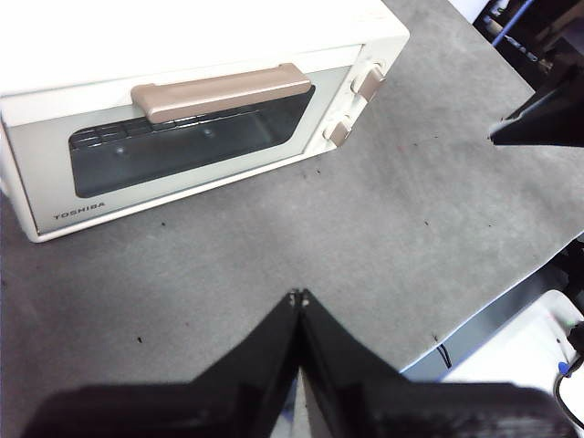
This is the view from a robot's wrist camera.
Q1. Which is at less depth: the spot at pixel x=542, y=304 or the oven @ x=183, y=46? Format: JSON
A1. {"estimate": "oven @ x=183, y=46"}

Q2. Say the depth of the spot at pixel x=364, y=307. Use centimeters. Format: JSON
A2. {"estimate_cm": 46.8}

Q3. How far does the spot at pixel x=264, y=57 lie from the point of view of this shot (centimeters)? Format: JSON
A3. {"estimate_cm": 31.3}

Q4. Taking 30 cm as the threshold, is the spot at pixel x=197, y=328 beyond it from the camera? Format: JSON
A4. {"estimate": true}

